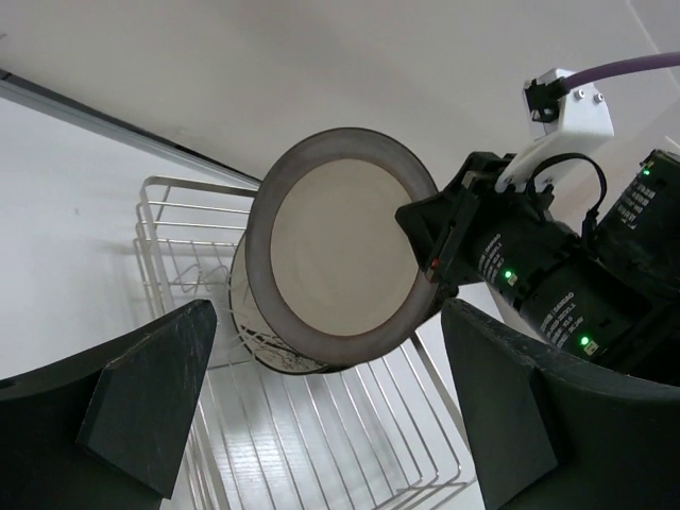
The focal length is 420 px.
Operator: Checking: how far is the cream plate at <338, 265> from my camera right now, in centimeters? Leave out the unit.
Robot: 40.3
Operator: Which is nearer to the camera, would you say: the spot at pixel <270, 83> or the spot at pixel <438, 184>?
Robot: spot at pixel <270, 83>
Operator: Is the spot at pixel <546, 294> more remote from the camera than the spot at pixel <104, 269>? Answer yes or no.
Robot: no
